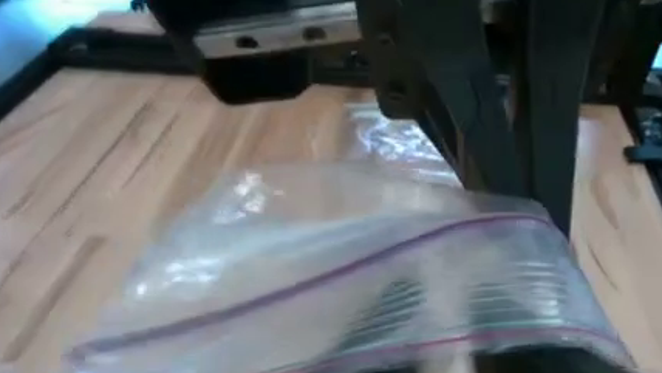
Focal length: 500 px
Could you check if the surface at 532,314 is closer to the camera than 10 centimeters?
Yes.
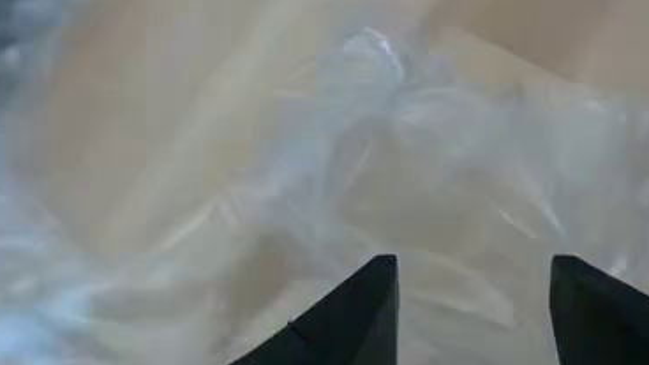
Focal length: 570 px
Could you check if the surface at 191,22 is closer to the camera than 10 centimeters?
No.
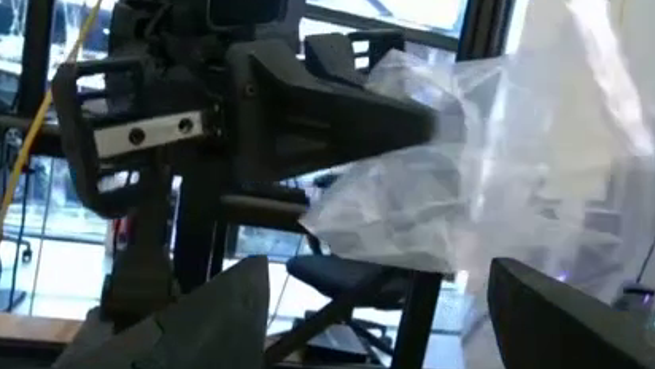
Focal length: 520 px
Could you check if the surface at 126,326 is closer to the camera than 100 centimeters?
Yes.
